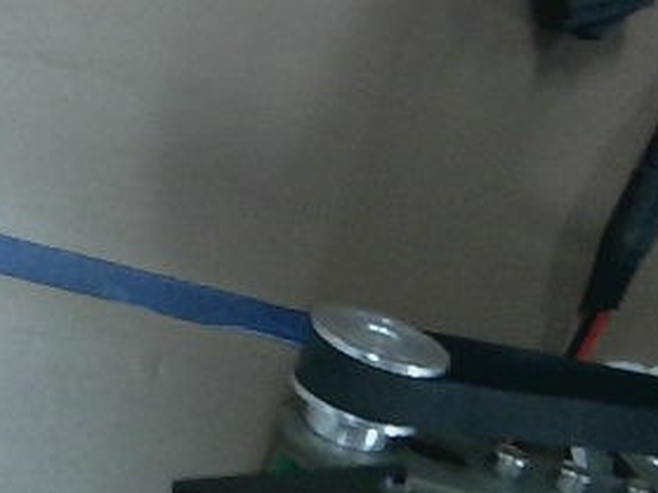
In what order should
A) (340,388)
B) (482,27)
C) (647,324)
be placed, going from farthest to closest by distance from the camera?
(647,324) → (482,27) → (340,388)

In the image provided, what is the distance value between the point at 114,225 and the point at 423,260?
7.7 centimetres

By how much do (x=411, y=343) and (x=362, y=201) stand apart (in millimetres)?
59

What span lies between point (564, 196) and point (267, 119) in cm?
7.6

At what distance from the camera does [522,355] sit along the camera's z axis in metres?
0.244

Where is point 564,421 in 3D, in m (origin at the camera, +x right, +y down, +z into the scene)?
(0.047, 0.035, 0.228)

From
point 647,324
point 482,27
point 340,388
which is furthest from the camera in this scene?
point 647,324

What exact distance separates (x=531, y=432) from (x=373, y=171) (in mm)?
76

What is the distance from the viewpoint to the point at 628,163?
10.86 inches

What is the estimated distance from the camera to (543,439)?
0.226m

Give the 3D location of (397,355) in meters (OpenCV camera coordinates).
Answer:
(0.013, 0.021, 0.211)

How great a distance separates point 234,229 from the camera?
267 mm

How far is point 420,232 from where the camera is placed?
0.899ft

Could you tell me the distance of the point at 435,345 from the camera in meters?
0.223

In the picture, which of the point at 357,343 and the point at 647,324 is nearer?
the point at 357,343

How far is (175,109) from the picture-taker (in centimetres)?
25.7

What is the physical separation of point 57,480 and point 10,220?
7.1 cm

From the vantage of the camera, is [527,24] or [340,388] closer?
[340,388]

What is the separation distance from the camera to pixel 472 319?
283 millimetres

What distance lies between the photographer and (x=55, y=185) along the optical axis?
0.258 m

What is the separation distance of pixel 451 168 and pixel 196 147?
0.204 ft

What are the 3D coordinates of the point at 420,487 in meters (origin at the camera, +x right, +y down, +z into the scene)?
(0.017, 0.046, 0.213)

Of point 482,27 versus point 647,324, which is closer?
point 482,27
